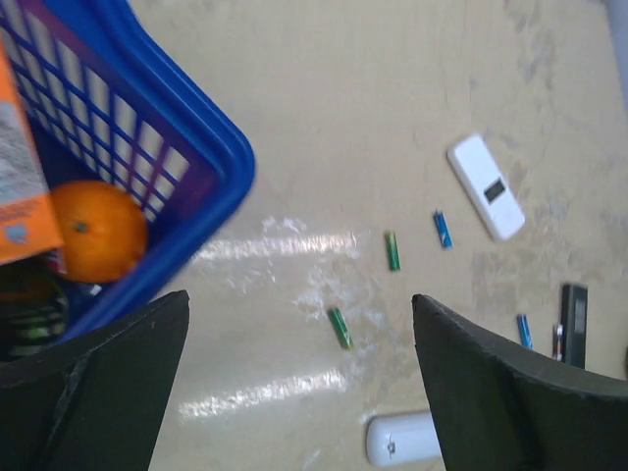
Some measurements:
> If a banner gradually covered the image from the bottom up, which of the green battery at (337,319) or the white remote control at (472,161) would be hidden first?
The green battery
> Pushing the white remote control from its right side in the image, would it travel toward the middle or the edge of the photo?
The middle
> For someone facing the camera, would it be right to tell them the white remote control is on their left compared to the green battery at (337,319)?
Yes
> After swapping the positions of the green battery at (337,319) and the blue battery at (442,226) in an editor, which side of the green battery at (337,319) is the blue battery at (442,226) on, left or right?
Left
